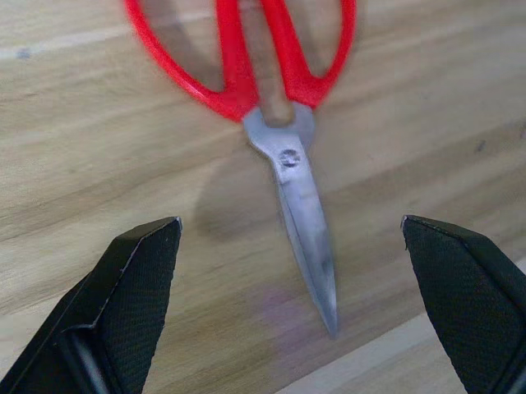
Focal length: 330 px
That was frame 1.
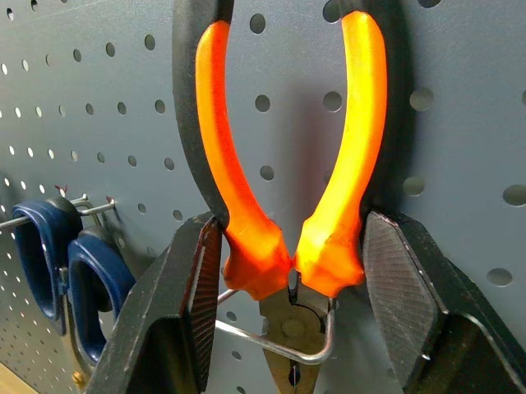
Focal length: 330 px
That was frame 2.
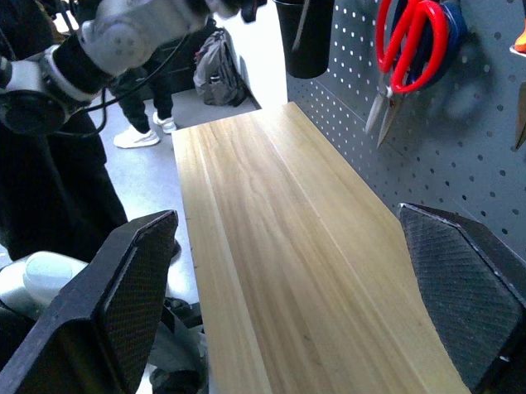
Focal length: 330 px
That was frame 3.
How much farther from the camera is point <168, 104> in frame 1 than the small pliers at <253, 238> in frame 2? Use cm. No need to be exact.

3cm

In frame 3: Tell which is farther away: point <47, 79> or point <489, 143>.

point <47, 79>

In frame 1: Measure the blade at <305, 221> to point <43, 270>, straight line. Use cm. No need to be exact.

approx. 9cm

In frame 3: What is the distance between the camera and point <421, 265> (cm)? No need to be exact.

approx. 9cm

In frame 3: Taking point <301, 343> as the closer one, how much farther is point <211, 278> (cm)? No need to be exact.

approx. 8cm

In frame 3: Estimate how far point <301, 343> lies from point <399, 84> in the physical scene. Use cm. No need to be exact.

approx. 28cm

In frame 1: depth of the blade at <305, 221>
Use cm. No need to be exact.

approx. 12cm

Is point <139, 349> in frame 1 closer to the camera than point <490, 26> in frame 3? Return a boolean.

true

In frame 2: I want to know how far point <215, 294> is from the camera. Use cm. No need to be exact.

approx. 8cm

